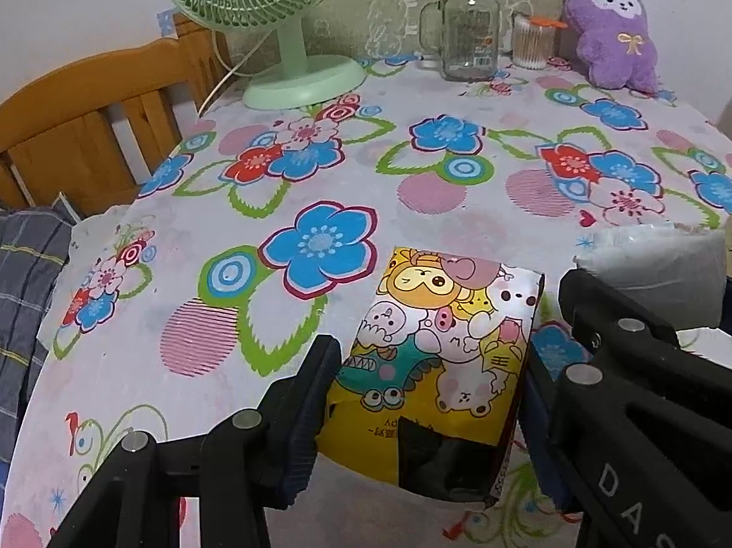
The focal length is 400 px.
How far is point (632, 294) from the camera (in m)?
0.115
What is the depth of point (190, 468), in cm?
6.2
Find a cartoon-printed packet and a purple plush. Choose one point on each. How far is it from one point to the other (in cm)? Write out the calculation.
Cartoon-printed packet: pixel (422, 397), depth ≈ 9.6 cm
Purple plush: pixel (604, 10), depth ≈ 45.5 cm
Difference in the image plane ≈ 46.1 cm
Depth difference = 45.5 − 9.6 = 35.9 cm
Distance = √(difference in the image plane² + depth difference²) = √(46.1² + 35.9²) = 58.4 cm
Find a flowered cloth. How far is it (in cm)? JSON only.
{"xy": [262, 235], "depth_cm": 27.7}
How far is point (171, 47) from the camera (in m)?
0.489
